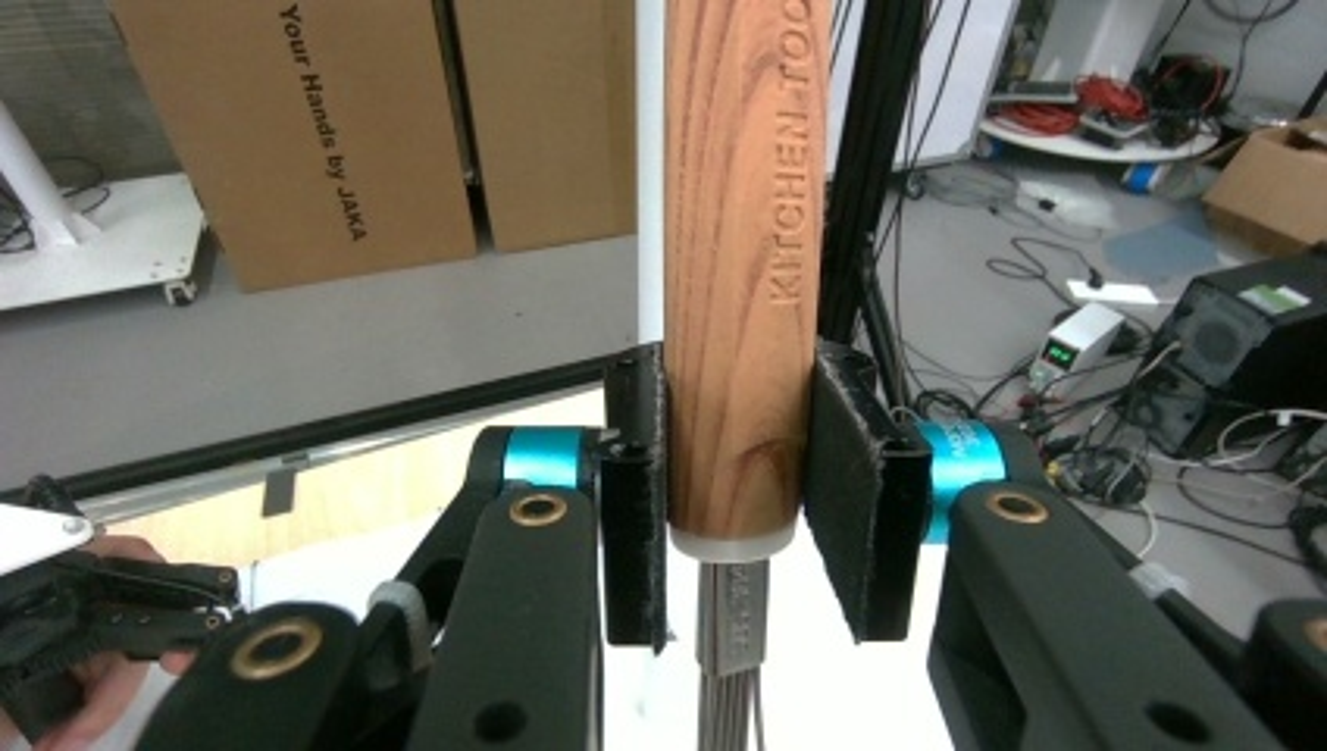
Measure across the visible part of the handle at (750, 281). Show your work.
Physical span ~ 2.1 cm
Edges: (665, 281), (818, 281)
Span in pixels = 818 - 665 = 153 px
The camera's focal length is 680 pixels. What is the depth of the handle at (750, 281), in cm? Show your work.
Depth = focal length * physical span / span in pixels = 680 * 2.1 / 153 = 9.3 cm
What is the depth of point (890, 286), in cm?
195.3
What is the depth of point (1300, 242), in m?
1.950
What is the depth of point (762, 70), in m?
0.087
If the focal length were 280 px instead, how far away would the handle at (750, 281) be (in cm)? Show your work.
Depth = focal length * physical span / span in pixels = 280 * 2.1 / 153 = 3.8 cm
